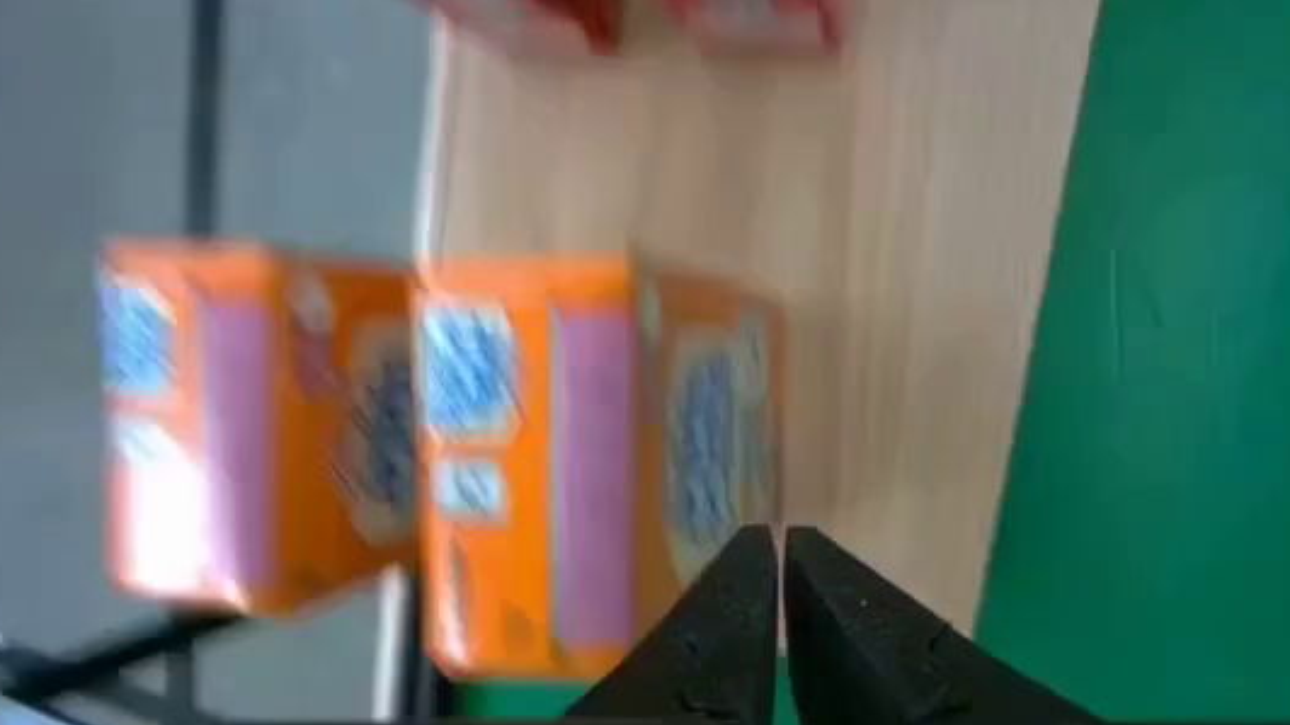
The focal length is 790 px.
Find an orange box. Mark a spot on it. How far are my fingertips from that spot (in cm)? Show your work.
Where the fingertips would meet: at (780, 559), depth ≈ 11.0 cm
Orange box: at (255, 333), depth ≈ 14.3 cm
Ahead = object depth - fingertip depth = 14.3 - 11.0 = 3.3 cm
Right of the fingertips ≈ -9.3 cm
Down from the fingertips ≈ -3.5 cm
Straight-line distance = sqrt(ahead^2 + right^2 + down^2) = sqrt(3.3^2 + (-9.3)^2 + (-3.5)^2) = 10.5 cm
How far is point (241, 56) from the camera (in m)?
1.340
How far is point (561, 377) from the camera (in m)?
0.126
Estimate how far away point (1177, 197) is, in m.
0.242
